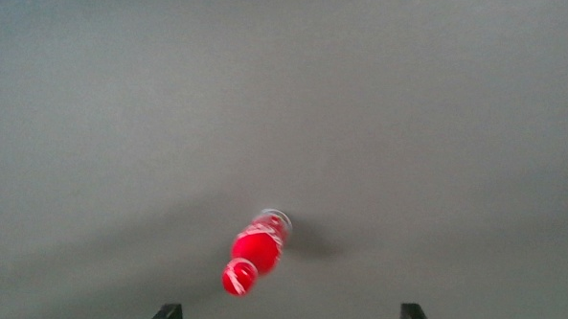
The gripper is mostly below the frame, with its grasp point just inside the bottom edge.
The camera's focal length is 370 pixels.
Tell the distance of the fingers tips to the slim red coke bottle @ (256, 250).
8.6 in
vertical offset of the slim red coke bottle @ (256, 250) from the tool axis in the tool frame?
down 1.6 in
